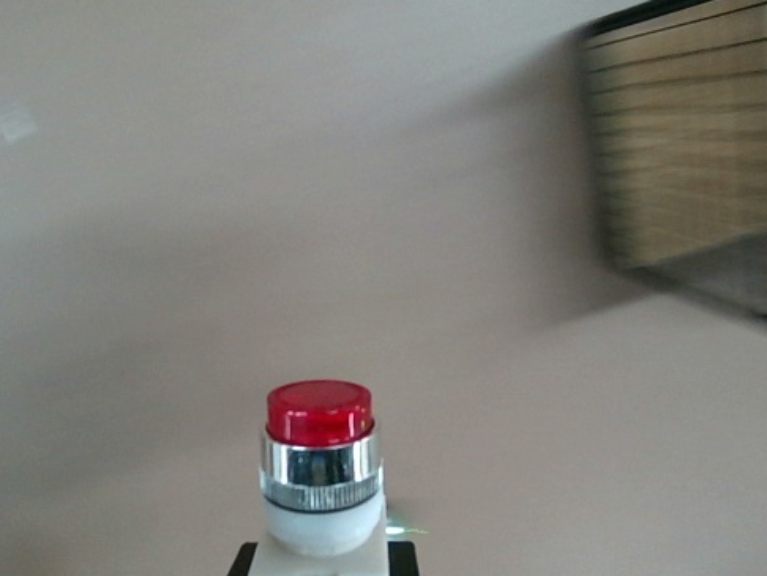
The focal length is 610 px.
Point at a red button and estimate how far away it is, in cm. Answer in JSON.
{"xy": [324, 411], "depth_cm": 13.6}
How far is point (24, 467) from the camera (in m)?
0.420
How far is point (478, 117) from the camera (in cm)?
38.4
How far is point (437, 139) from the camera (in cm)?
38.6
